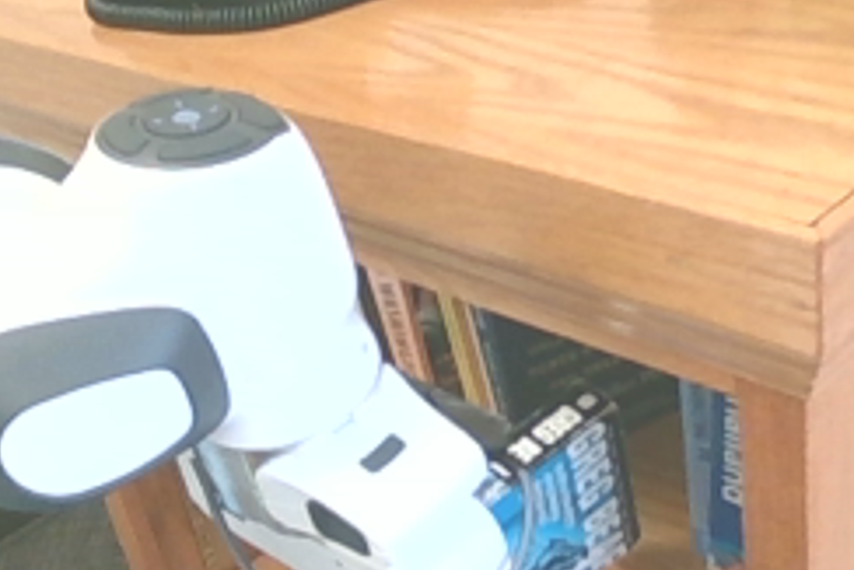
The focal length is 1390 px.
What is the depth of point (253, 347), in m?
0.526
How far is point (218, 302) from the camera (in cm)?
51.1
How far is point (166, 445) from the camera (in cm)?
51.4
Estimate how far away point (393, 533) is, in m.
0.544
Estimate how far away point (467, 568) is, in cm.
57.0
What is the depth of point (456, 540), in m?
0.569
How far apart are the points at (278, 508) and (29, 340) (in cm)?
13.6
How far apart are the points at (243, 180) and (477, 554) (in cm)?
18.4
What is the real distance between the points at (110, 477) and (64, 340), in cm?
5.8
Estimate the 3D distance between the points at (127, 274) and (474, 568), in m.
0.186
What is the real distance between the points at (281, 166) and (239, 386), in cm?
8.9
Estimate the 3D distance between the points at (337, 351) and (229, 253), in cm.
6.9
